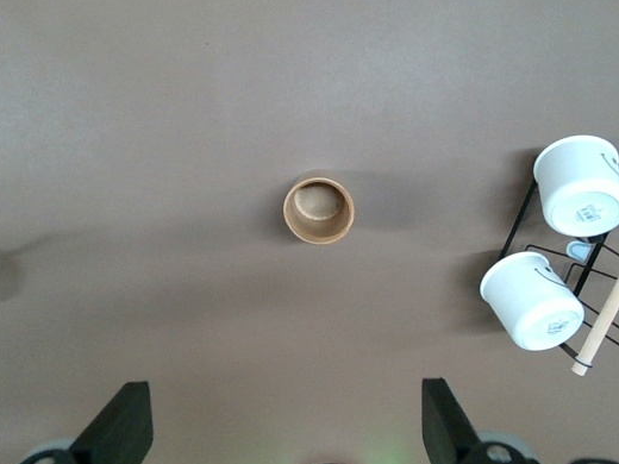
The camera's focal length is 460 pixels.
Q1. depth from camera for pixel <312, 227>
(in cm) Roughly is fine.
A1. Roughly 63 centimeters

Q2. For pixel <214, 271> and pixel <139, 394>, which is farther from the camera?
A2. Pixel <214, 271>

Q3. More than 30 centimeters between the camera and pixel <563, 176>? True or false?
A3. True

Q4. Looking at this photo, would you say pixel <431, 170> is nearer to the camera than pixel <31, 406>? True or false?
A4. True

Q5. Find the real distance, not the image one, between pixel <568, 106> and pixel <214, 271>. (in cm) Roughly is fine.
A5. Roughly 55 centimeters

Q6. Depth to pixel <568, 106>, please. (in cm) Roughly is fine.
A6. Roughly 62 centimeters

